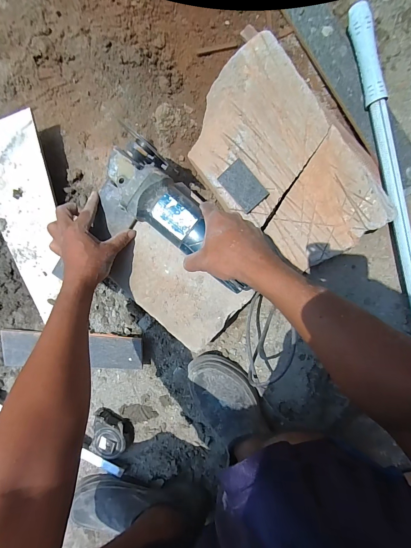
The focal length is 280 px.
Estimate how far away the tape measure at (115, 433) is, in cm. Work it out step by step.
Opposite edges: (109, 408), (109, 460)
True size ~ 10.2 cm
Size in pixels = 460 - 408 = 52 px
Distance from the camera = focal length * true size / size in pixels = 280 * 10.2 / 52 = 54.9 cm
